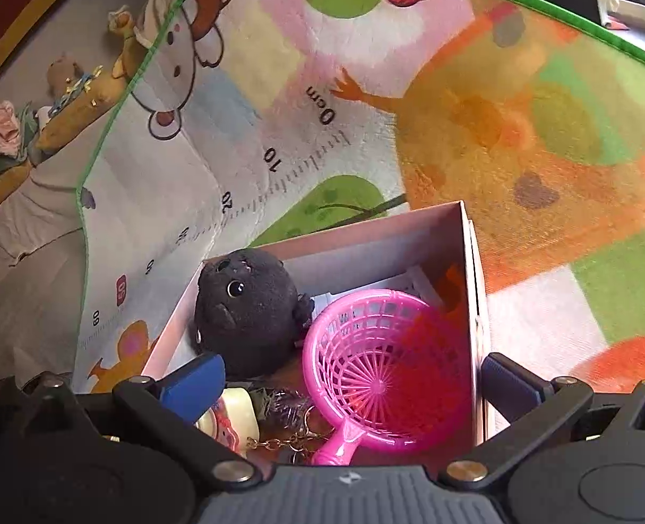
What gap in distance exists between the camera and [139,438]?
74mm

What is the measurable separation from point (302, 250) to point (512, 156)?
19.8cm

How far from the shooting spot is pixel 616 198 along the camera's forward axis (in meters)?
0.23

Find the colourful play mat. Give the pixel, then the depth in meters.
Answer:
(583, 168), 0.256 meters

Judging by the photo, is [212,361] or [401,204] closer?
[212,361]

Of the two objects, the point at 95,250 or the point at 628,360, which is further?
the point at 95,250

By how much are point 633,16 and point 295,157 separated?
9.974 ft

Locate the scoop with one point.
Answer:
[376, 370]

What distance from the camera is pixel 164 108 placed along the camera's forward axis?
20.40 inches

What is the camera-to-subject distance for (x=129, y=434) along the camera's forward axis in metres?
0.08

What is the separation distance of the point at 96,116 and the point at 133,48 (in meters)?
0.25

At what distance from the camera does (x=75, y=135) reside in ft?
3.72

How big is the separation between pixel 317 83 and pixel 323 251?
0.23 meters

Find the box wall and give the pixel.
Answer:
[472,306]

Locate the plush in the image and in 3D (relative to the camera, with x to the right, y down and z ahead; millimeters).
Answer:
(246, 311), at (-44, 29, 227)

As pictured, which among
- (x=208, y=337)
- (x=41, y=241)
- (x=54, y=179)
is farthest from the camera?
(x=41, y=241)

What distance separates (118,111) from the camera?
21.75 inches

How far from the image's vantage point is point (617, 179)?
0.24 m

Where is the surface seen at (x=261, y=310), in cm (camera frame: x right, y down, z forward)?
(-3.5, 2.8, 22.8)

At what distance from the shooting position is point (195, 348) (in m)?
0.23

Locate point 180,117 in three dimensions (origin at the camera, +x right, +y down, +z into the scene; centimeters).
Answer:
(-20.4, -20.5, 51.4)
